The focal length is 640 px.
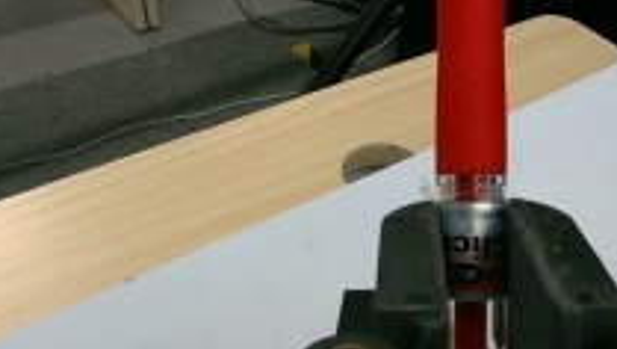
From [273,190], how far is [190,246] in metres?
0.056

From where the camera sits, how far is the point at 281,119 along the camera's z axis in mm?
410

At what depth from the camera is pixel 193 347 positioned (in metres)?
0.265

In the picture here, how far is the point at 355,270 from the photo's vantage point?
293 millimetres

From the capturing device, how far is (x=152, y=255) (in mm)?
329

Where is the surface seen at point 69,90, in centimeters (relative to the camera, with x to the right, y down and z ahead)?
(-53.0, -18.7, 157.5)

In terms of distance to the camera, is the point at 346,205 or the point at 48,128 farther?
the point at 48,128

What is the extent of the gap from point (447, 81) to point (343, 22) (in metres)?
1.795

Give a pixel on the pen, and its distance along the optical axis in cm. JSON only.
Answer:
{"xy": [470, 137], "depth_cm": 8.6}

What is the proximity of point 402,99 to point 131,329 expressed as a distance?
9.24 inches

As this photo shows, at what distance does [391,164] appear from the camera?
38.1cm

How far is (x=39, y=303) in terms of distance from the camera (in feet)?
1.014

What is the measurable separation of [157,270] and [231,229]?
0.187 feet

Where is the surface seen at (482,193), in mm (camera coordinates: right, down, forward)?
(24, 3, 85)

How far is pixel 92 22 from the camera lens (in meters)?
1.789

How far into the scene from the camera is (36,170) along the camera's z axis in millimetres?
1383

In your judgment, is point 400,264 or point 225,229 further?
point 225,229
